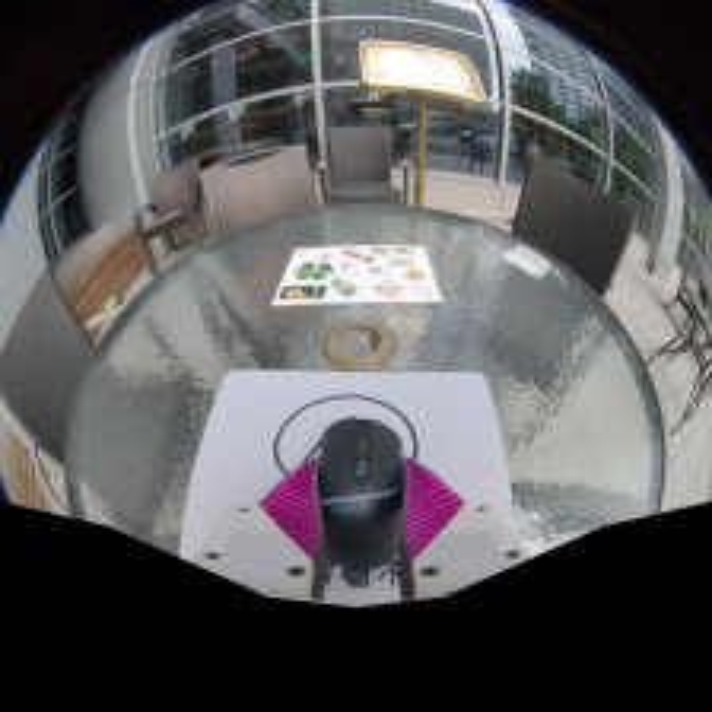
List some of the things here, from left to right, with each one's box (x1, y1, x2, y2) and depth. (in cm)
brown wicker chair: [134, 159, 203, 277], 204.4 cm
brown wicker chair: [200, 143, 318, 238], 100.5 cm
sticker sheet: [273, 245, 442, 305], 38.3 cm
brown wicker chair: [321, 127, 410, 203], 193.3 cm
beige tape roll: [324, 318, 397, 372], 29.7 cm

